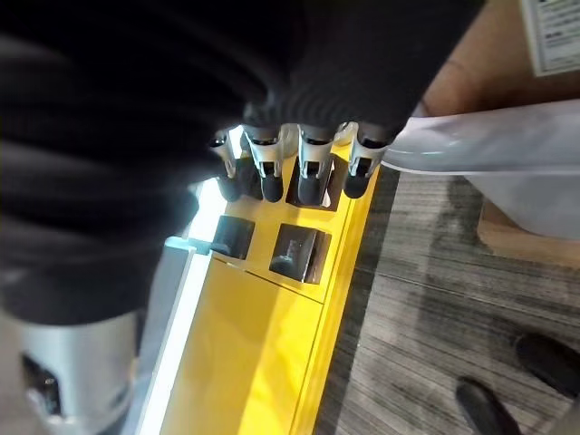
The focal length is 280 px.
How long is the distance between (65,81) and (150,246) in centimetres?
3.8

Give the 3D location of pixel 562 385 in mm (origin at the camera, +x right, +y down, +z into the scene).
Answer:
(454, 246, 449)

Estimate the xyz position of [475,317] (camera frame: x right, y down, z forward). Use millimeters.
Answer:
(380, 166, 554)

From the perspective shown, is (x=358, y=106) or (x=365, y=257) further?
(x=365, y=257)

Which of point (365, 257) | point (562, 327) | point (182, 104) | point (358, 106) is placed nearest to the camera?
point (182, 104)

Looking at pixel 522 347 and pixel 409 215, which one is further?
pixel 409 215

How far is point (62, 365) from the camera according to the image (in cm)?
8.0

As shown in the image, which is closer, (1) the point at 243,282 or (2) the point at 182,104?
(2) the point at 182,104

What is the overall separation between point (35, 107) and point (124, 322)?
0.06 metres

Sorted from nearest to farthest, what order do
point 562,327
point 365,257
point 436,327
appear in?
point 562,327, point 436,327, point 365,257

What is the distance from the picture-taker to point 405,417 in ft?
1.99

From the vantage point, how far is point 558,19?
12.8 cm

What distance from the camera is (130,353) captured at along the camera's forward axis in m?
0.09

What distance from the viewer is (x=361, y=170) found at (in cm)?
16.1

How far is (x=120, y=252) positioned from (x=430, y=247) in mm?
671

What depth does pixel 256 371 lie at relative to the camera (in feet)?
1.89

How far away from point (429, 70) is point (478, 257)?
0.62 m

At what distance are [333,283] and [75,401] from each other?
0.47 metres

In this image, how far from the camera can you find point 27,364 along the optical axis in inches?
3.22

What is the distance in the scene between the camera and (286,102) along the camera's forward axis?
0.259ft

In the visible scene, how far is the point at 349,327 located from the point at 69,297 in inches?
28.16

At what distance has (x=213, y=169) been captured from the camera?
73mm

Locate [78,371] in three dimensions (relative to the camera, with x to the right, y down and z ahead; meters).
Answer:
(-0.057, 0.040, 0.083)
